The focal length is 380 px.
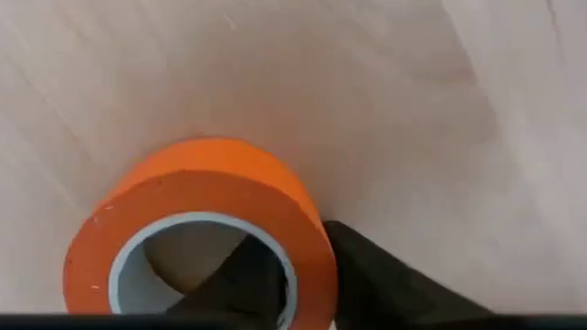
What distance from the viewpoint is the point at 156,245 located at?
93 mm

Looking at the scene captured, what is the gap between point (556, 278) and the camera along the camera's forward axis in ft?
0.347

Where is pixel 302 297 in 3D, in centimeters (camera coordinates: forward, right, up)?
(8.3, 0.2, -2.9)

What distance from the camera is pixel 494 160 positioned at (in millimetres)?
96

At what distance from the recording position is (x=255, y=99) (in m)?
0.084

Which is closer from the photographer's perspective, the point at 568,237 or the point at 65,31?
the point at 65,31

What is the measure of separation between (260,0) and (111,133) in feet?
0.139

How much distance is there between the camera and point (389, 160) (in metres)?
0.093

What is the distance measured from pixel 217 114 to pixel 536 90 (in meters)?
0.075

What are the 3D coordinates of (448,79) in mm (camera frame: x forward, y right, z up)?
(91, 35, 19)

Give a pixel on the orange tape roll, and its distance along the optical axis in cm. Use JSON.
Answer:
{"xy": [200, 251], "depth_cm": 9.4}

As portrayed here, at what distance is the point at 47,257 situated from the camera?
3.35 inches

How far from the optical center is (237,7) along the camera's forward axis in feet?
0.258

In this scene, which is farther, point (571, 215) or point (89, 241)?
point (571, 215)

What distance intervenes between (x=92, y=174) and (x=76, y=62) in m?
0.024

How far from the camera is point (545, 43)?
0.092 meters

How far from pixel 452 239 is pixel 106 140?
0.085m
